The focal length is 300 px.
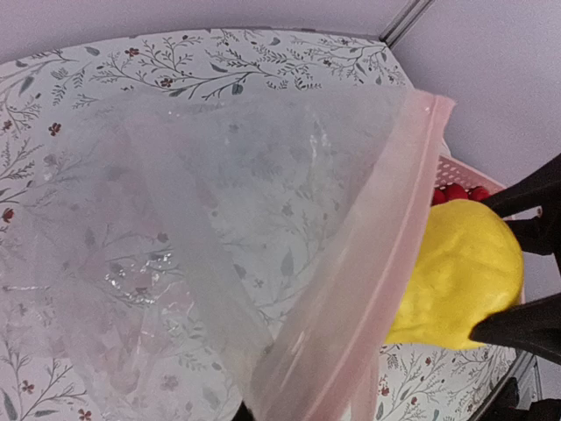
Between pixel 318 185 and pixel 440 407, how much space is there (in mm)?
358

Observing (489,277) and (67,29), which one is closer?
(489,277)

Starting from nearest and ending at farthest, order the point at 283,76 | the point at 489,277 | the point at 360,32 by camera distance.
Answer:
the point at 489,277, the point at 283,76, the point at 360,32

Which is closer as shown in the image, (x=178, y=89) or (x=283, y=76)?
(x=178, y=89)

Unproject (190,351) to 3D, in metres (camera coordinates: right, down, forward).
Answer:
(-0.081, 0.134, 0.247)

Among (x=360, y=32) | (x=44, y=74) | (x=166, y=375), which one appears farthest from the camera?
(x=360, y=32)

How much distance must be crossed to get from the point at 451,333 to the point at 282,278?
192 millimetres

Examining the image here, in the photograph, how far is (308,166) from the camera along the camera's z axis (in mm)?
319

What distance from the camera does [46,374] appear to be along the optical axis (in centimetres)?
18.7

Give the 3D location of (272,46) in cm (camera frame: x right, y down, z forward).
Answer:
(-0.9, -24.4, 41.4)

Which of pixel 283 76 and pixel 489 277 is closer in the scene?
pixel 489 277

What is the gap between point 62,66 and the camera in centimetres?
28.7

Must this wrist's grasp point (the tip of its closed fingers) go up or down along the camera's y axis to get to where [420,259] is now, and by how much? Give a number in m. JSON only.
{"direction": "up", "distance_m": 0.031}

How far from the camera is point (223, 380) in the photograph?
0.811 feet

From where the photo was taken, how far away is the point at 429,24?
48.6 cm

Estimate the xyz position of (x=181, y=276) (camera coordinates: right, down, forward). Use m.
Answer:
(-0.091, 0.066, 0.268)

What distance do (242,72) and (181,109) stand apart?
0.11 metres

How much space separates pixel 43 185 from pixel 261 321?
0.851ft

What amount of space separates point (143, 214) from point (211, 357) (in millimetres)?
152

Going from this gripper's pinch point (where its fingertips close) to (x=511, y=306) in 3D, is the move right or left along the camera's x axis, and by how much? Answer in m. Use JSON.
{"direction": "right", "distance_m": 0.089}

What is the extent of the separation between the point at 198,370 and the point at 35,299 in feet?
0.56

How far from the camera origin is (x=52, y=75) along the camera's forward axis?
27.8 cm

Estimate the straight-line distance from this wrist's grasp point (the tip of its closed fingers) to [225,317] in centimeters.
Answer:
17.1

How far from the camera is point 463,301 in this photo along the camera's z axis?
92 millimetres

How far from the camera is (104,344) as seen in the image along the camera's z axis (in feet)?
0.72

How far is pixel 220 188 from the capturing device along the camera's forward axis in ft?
0.96

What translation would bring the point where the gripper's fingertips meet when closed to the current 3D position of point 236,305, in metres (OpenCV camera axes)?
(-0.037, 0.036, 0.161)
